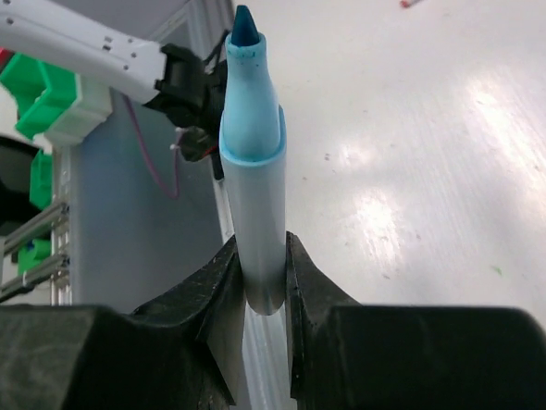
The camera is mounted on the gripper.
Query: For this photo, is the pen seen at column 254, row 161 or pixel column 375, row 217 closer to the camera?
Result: pen seen at column 254, row 161
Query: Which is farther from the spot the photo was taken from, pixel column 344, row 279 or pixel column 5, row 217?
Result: pixel column 5, row 217
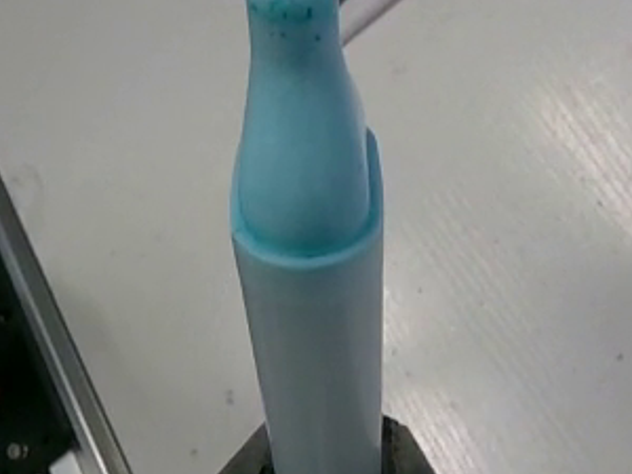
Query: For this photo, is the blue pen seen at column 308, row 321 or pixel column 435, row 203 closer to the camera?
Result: blue pen seen at column 308, row 321
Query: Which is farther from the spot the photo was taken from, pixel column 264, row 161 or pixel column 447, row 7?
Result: pixel column 447, row 7
